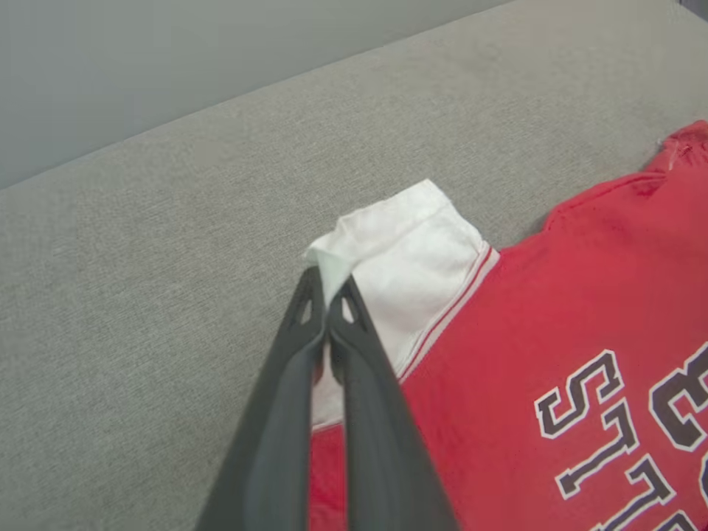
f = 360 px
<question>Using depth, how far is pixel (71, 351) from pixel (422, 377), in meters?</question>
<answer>0.20 m</answer>
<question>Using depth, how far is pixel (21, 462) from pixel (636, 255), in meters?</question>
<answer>0.40 m</answer>
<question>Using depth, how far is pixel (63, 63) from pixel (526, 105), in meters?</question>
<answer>0.49 m</answer>
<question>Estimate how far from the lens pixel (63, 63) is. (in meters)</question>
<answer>0.36 m</answer>
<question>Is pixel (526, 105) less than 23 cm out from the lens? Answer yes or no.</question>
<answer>No</answer>
